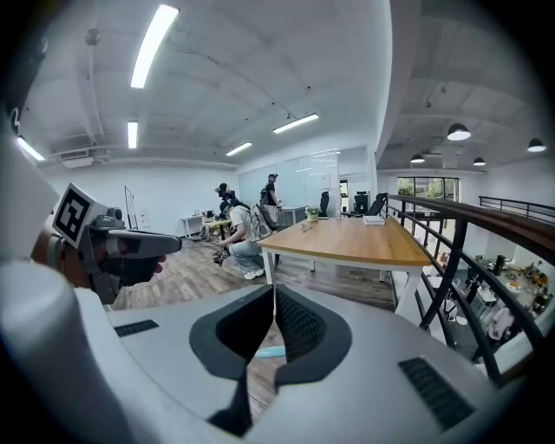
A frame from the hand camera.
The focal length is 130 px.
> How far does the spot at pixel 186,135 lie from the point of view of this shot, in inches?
Depth: 145.0 in.
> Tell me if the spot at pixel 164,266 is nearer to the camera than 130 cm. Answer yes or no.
no
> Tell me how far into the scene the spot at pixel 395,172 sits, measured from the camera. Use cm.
Somewhere near 440.5 cm.
